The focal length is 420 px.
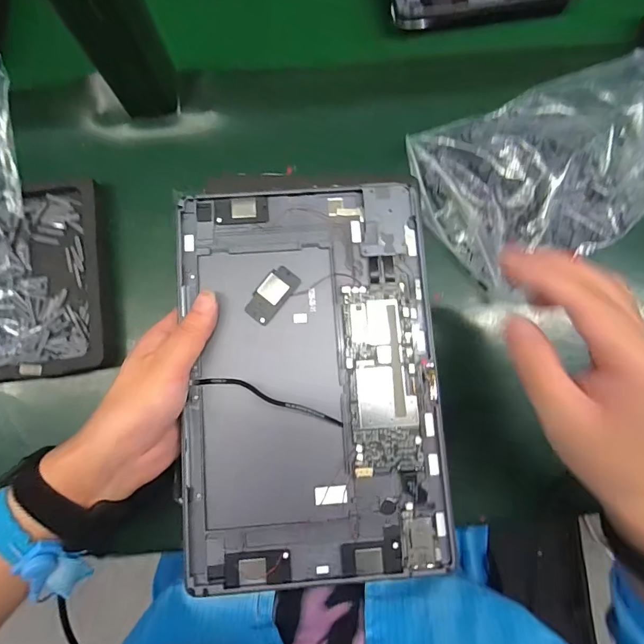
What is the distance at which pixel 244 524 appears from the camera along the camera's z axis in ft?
0.875

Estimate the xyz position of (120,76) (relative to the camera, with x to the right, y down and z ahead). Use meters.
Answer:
(-0.151, -0.183, 0.310)

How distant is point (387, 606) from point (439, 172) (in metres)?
0.334

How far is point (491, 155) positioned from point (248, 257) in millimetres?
213

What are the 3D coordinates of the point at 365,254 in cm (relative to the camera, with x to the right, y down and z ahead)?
(3.0, -4.6, 28.8)

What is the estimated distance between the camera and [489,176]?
13.52 inches

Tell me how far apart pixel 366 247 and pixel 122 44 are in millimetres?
224

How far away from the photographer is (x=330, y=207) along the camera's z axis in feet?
0.967

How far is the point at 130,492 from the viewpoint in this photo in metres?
0.257

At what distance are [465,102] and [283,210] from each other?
8.45 inches

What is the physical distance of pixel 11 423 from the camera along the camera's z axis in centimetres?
33.9

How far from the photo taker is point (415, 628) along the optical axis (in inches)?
11.33

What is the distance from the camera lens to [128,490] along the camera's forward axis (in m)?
0.254

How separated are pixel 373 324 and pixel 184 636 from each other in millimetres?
230

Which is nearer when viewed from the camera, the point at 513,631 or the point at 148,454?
the point at 148,454

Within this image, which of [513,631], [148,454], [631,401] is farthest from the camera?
[513,631]

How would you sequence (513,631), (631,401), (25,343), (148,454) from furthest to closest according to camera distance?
1. (25,343)
2. (513,631)
3. (148,454)
4. (631,401)

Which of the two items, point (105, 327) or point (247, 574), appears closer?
point (247, 574)

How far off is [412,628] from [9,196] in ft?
1.433

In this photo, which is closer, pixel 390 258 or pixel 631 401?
pixel 631 401

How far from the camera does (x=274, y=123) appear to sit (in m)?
0.369

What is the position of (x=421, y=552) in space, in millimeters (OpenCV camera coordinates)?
(62, 144, 265)

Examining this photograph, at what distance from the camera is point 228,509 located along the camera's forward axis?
269 millimetres
